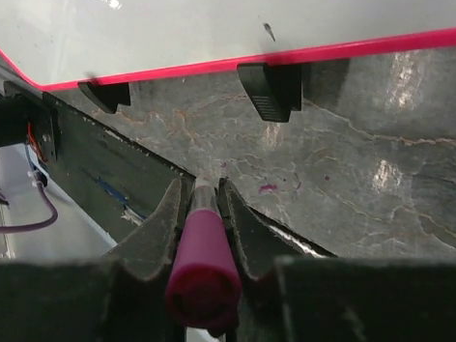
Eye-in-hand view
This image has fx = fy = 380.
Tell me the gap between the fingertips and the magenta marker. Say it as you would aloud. three inches
